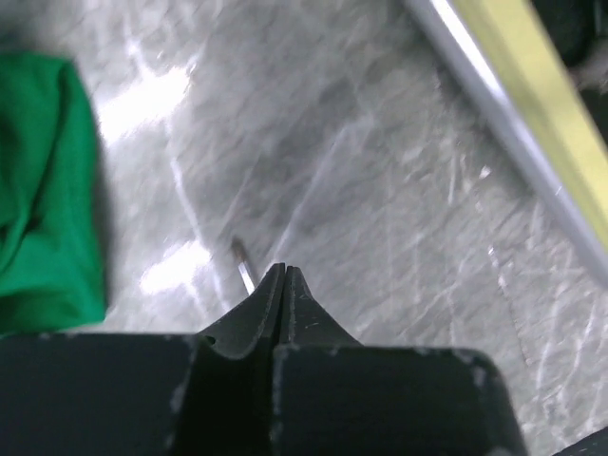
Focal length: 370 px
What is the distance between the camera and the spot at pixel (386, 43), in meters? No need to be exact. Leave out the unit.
0.16

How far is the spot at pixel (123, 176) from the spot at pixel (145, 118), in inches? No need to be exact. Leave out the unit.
1

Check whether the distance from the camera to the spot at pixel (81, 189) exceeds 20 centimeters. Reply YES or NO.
NO

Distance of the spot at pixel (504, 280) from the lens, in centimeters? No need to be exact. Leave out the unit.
22

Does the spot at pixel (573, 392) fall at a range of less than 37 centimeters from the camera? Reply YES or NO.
YES

